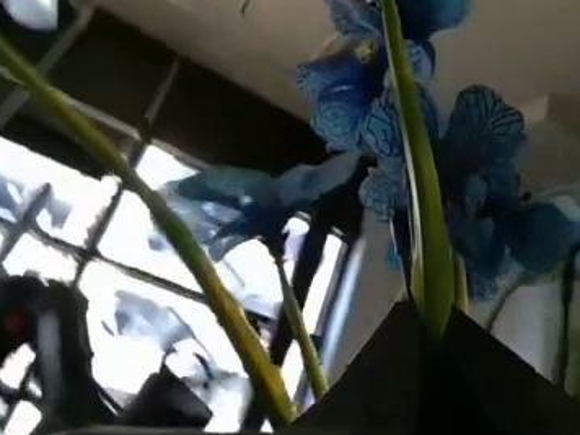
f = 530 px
**Does point [575, 126] appear deeper in the image than point [70, 401]? Write 1 for yes and 0 for no.**
1

**Does point [134, 103] appear deeper in the image than point [567, 124]? Write 1 for yes and 0 for no.**
1

**Give an estimate of the distance between point [134, 103] and point [364, 303]. In meters, please. Answer in a sentence.**
The Euclidean distance from point [134, 103] to point [364, 303] measures 1.93 m.

**How far from point [575, 126] is point [80, 268] (meters)? Answer in a sentence.**
Measured point to point, point [80, 268] and point [575, 126] are 2.83 m apart.

